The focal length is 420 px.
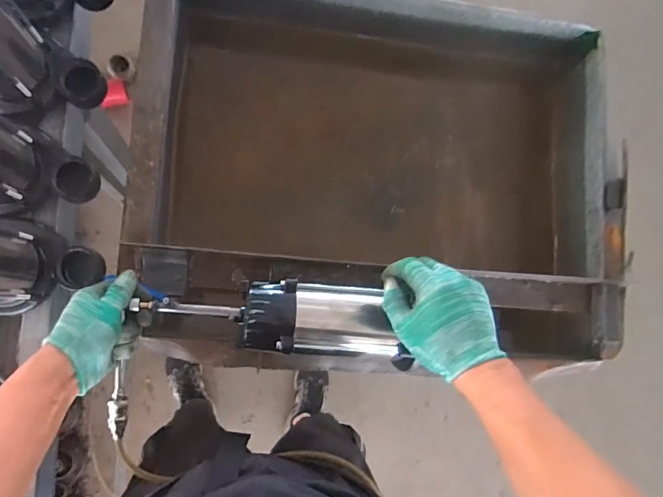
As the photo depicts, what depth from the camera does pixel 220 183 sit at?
78.3 centimetres

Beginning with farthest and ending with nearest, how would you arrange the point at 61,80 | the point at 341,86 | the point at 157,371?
the point at 157,371
the point at 341,86
the point at 61,80

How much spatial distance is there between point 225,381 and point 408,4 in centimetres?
110.6

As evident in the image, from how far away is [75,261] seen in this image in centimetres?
49.4

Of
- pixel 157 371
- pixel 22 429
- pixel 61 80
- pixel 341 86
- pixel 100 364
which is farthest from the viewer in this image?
pixel 157 371

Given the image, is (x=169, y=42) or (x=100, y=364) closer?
(x=100, y=364)

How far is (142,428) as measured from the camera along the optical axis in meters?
1.213

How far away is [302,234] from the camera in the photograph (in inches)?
31.95

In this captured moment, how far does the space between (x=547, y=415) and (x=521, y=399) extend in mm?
24

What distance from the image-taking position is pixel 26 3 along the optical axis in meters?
0.512

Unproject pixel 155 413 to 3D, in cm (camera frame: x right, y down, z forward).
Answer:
(-55.5, 52.0, 122.0)

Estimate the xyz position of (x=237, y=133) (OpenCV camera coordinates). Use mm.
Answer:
(-181, -214, 776)

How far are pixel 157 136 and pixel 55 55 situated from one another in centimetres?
15.9

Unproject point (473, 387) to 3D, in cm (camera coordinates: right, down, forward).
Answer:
(13.3, 13.3, 40.7)

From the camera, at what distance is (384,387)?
1428 mm

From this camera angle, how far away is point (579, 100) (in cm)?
79.6

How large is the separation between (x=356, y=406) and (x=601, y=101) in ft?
3.562

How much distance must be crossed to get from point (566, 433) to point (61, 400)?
468 mm

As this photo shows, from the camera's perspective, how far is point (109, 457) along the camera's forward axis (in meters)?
1.144

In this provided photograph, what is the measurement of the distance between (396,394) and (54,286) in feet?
3.878

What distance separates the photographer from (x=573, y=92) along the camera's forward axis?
2.664 ft

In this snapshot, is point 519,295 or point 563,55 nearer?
point 519,295

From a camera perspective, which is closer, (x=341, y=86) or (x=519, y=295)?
(x=519, y=295)
